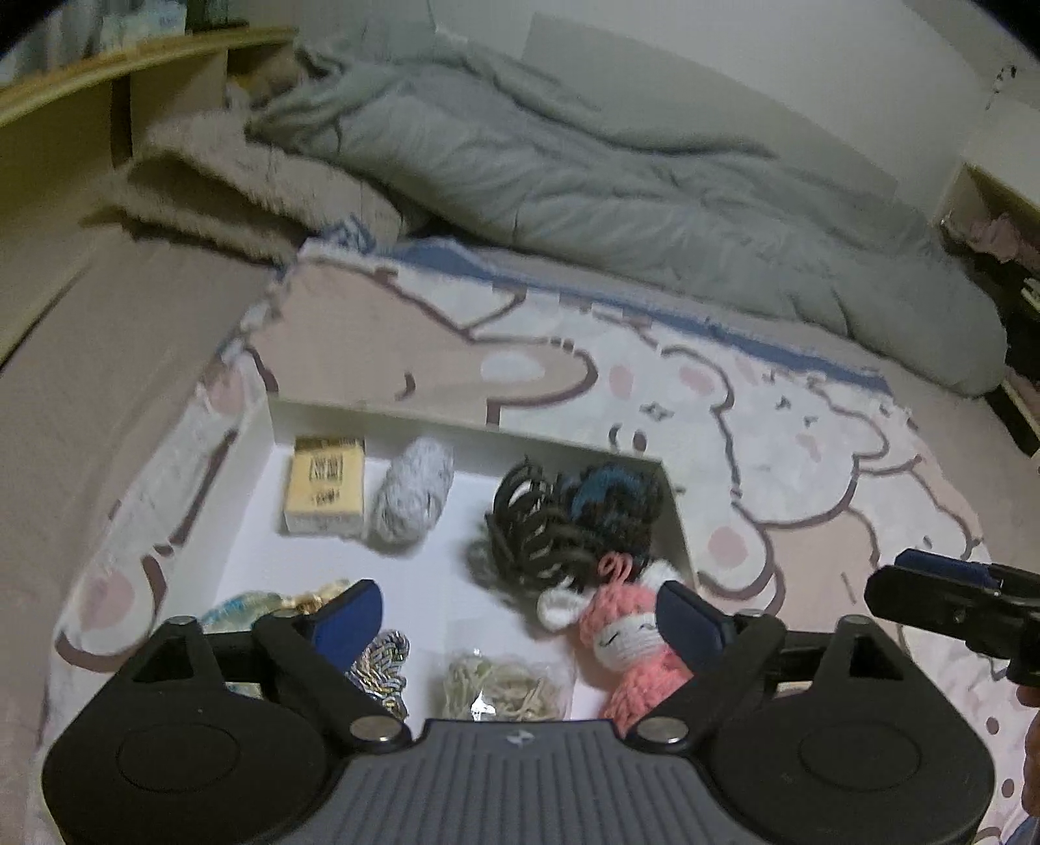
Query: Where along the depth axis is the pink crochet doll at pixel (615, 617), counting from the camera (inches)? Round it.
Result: 11 inches
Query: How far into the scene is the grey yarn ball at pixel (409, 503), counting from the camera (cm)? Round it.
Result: 30 centimetres
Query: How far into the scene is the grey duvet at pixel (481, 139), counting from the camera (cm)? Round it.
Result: 58 centimetres
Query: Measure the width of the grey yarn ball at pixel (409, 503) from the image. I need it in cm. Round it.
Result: 4 centimetres
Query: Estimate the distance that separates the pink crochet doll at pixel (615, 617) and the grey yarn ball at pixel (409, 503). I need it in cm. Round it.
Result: 14 centimetres
